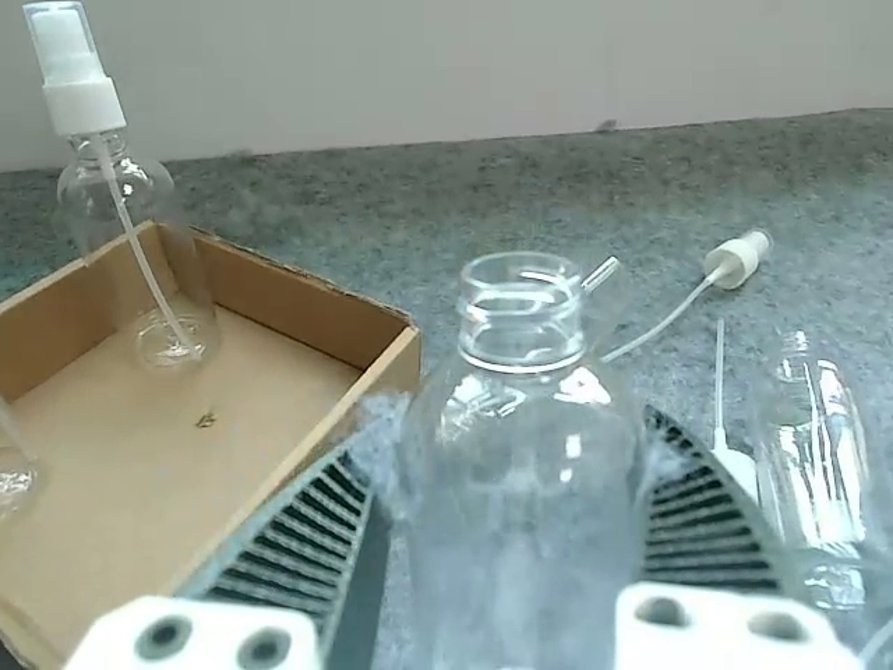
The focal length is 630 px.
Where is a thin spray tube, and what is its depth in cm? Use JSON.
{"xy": [103, 154], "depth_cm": 22.4}
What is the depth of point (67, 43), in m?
0.205
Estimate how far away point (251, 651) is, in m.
0.075
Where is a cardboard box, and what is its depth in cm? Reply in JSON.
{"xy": [147, 489], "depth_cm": 23.7}
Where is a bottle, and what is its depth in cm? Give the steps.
Location: (119, 208)
Opposite edges: (57, 211), (156, 163)
Size in pixels = √((156 - 57)² + (211 - 163)²) = 110 px
Actual size ≈ 4.0 cm
Distance = focal length · actual size / size in pixels = 630 · 4.0 / 110 = 22.9 cm
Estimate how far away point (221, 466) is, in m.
0.245
